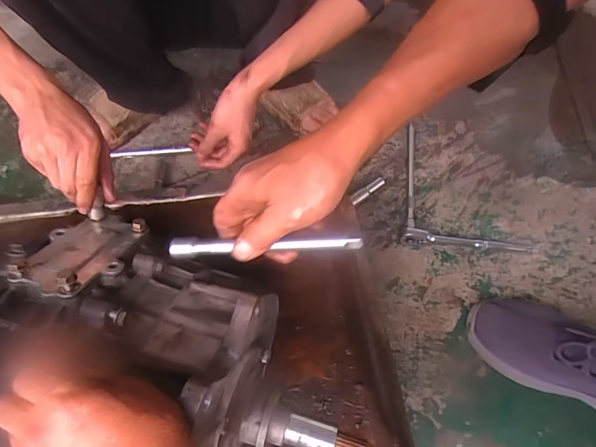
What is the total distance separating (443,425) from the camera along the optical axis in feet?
1.510

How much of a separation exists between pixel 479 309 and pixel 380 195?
0.760 ft

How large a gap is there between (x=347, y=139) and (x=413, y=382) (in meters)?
0.351

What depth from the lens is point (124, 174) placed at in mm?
664

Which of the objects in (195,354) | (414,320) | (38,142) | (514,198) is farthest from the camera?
(514,198)

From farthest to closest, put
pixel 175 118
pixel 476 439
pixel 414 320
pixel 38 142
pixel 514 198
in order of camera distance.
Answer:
pixel 175 118 > pixel 514 198 > pixel 414 320 > pixel 476 439 > pixel 38 142

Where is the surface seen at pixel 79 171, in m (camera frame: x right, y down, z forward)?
(-0.215, -0.051, 0.391)

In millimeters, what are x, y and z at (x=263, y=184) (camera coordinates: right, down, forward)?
(-24, -27, 275)

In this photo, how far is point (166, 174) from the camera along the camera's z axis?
675 mm

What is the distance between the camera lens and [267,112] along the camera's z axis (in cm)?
74.4

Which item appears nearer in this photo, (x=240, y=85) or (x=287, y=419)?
(x=287, y=419)

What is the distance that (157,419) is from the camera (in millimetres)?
244

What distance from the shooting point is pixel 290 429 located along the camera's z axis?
34.5 centimetres

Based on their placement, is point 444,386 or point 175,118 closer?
point 444,386

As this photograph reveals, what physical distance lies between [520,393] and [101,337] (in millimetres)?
470

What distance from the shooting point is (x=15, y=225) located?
19.54 inches

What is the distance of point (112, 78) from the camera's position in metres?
0.564

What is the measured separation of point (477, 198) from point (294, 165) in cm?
47.9

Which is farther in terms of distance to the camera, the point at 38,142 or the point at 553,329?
the point at 553,329

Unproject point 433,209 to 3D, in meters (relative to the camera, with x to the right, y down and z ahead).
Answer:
(0.217, -0.022, 0.636)

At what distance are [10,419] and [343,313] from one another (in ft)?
1.204

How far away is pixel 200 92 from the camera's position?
2.520 feet

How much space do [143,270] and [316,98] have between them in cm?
45.2
